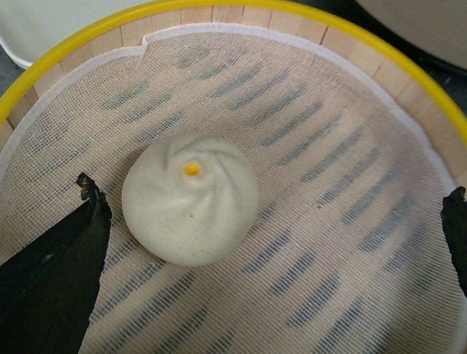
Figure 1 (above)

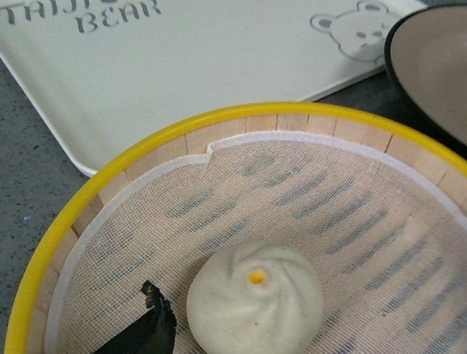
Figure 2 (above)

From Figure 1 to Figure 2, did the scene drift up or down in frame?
down

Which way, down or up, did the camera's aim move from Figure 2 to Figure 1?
down

